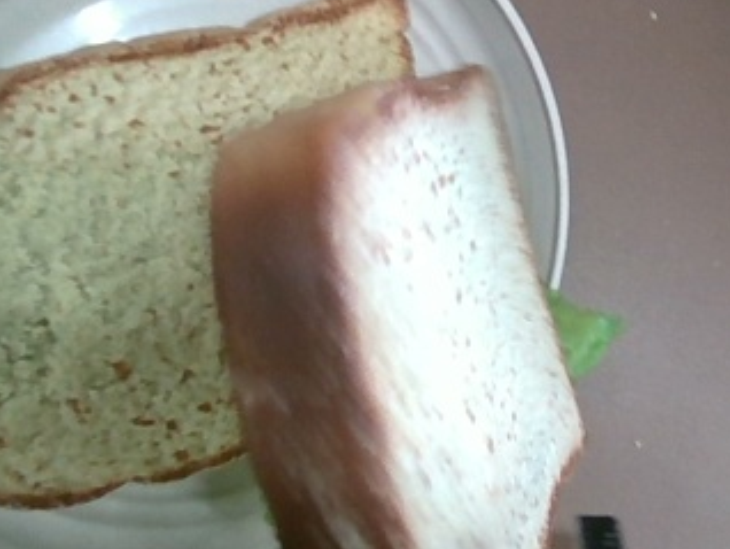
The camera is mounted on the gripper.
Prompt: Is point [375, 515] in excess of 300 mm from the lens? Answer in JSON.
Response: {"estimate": false}

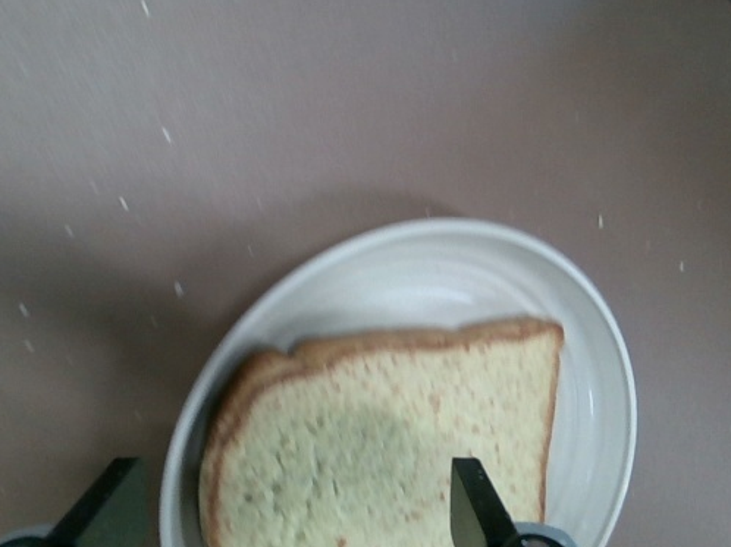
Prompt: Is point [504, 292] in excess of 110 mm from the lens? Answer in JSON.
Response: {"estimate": true}

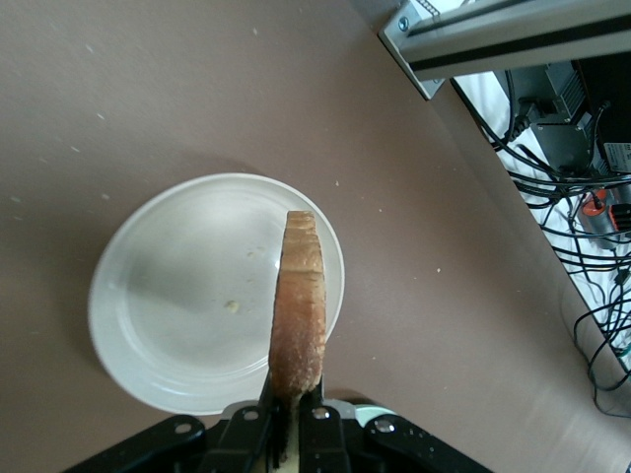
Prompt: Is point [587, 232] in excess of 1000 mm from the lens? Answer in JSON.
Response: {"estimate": false}

